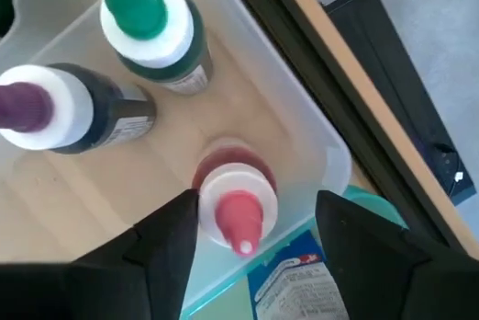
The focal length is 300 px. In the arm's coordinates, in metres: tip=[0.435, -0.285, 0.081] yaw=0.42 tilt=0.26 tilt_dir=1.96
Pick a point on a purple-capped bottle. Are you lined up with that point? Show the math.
Purple-capped bottle: at (50, 108)
Going straight down, the gripper lands at: (261, 203)
Error right in the image ≈ -0.067 m
Error up in the image ≈ 0.033 m
Image right, in the arm's axes = (cos(yaw), sin(yaw)) = (cos(0.42), sin(0.42)) = (0.913, 0.408)
Image up, in the arm's axes = (-sin(yaw), cos(yaw)) = (-0.408, 0.913)
Move = error right · image right + error up · image up = -0.067 · (0.913, 0.408) + 0.033 · (-0.408, 0.913) = (-0.075, 0.003) m
New position = tip + move = (0.435, -0.285) + (-0.075, 0.003) = (0.360, -0.282) m
Length of the move = √((-0.075)² + 0.003²) = 0.075 m
Lined up (within 0.02 m)? 0.075 ≥ 0.02, so no
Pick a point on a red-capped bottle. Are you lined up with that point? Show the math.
Red-capped bottle: at (236, 202)
Going straight down, the gripper lands at: (261, 203)
Error right in the image ≈ -0.010 m
Error up in the image ≈ 0.004 m
Image right, in the arm's axes = (cos(yaw), sin(yaw)) = (cos(0.42), sin(0.42)) = (0.913, 0.408)
Image up, in the arm's axes = (-sin(yaw), cos(yaw)) = (-0.408, 0.913)
Move = error right · image right + error up · image up = -0.010 · (0.913, 0.408) + 0.004 · (-0.408, 0.913) = (-0.011, 0.000) m
New position = tip + move = (0.435, -0.285) + (-0.011, 0.000) = (0.424, -0.285) m
Length of the move = √((-0.011)² + 0.000²) = 0.011 m
Lined up (within 0.02 m)? 0.011 < 0.02, so yes
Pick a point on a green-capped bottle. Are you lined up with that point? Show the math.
Green-capped bottle: at (153, 26)
Going straight down, the gripper lands at: (261, 203)
Error right in the image ≈ -0.034 m
Error up in the image ≈ 0.058 m
Image right, in the arm's axes = (cos(yaw), sin(yaw)) = (cos(0.42), sin(0.42)) = (0.913, 0.408)
Image up, in the arm's axes = (-sin(yaw), cos(yaw)) = (-0.408, 0.913)
Move = error right · image right + error up · image up = -0.034 · (0.913, 0.408) + 0.058 · (-0.408, 0.913) = (-0.055, 0.039) m
New position = tip + move = (0.435, -0.285) + (-0.055, 0.039) = (0.380, -0.246) m
Length of the move = √((-0.055)² + 0.039²) = 0.067 m
Lined up (within 0.02 m)? 0.067 ≥ 0.02, so no
